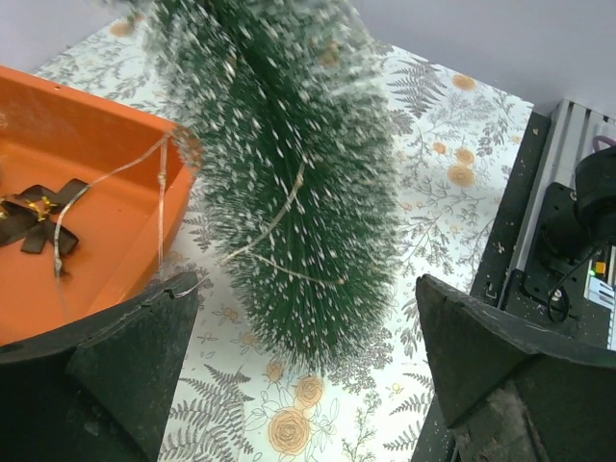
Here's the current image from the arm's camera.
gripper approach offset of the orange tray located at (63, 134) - 29.5 centimeters
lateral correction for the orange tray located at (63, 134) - left
